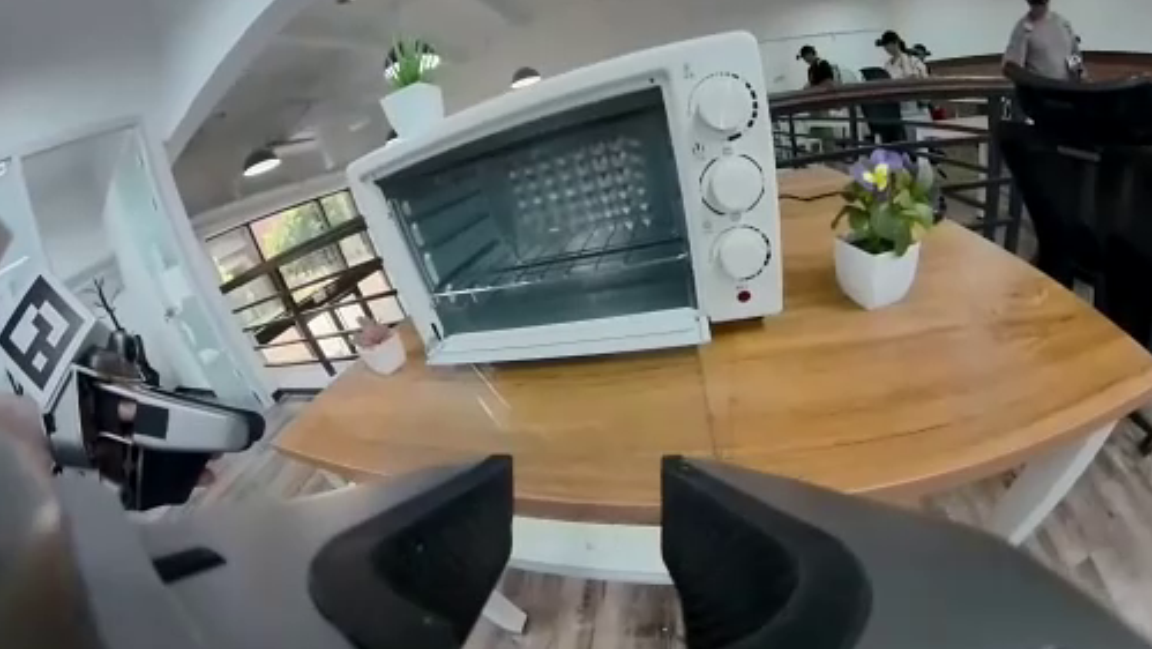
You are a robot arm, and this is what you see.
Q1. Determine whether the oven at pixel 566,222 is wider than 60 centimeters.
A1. No.

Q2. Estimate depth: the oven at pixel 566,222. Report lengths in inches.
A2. 22.7 inches.

